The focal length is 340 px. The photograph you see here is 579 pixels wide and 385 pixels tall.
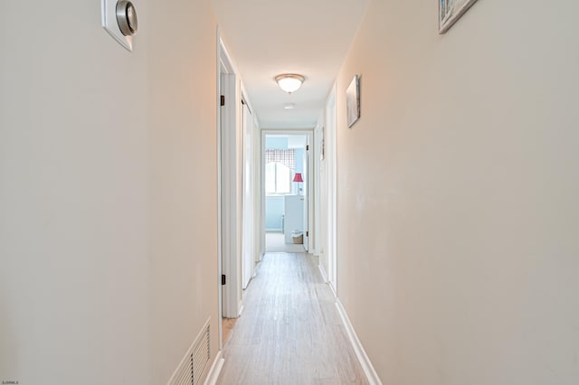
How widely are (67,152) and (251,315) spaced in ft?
9.07

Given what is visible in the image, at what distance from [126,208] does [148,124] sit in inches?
12.1

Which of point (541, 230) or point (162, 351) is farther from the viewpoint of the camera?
point (162, 351)

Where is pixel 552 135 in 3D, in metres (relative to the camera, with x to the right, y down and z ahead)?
(0.48, -0.11, 0.61)

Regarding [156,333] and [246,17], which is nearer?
[156,333]

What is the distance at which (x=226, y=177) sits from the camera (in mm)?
3023

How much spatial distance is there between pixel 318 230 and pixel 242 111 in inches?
115

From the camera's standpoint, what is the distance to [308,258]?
228 inches

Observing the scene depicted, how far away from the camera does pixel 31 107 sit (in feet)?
1.95

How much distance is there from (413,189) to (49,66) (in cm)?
120

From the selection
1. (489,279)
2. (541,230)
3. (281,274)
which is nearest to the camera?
(541,230)

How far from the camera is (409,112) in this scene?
4.58 ft

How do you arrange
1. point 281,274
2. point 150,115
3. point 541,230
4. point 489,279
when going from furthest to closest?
point 281,274, point 150,115, point 489,279, point 541,230

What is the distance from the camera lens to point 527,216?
2.23 feet

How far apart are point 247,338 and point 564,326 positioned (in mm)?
2423

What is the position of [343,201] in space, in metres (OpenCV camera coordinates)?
(0.50, 0.08, 3.13)

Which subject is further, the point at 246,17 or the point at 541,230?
the point at 246,17

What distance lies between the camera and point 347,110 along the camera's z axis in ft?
9.17

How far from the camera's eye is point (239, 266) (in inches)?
126

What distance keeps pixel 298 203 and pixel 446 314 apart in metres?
6.10

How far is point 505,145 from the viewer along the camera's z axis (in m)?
0.75

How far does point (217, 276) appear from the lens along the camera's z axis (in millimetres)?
2232

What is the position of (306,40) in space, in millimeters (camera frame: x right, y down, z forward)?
(127, -1161, 2553)
